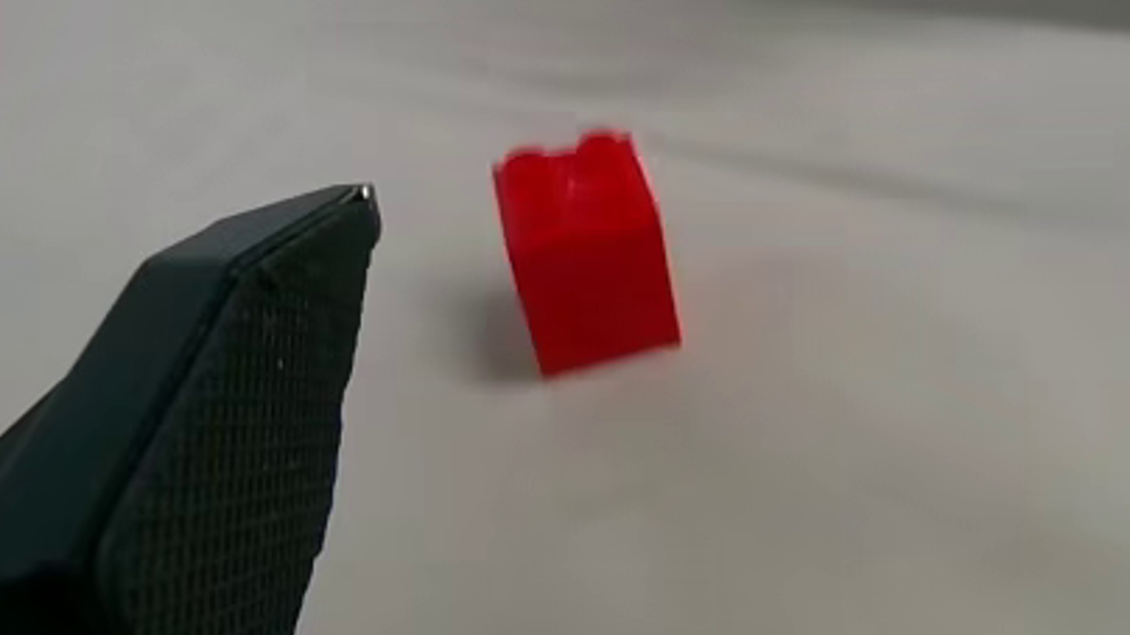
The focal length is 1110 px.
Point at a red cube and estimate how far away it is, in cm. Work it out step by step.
Position in the image: (583, 213)
Edge pixels: (563, 153), (615, 359)
Apparent span = √((615 - 563)² + (359 - 153)²) = 212 px
Real span ≈ 4.5 cm
Depth = focal length × real span / apparent span = 1110 × 4.5 / 212 = 23.6 cm
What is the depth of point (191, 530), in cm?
6.4
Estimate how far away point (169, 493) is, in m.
0.062
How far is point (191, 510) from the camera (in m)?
0.064
